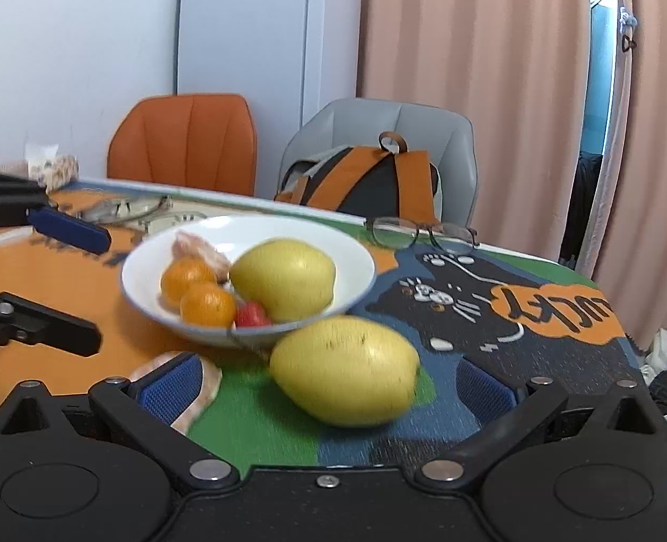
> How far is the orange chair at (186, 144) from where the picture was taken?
44.5 inches
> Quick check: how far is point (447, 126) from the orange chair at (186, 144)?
30.7 inches
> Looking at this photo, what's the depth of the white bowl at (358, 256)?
13.3 inches
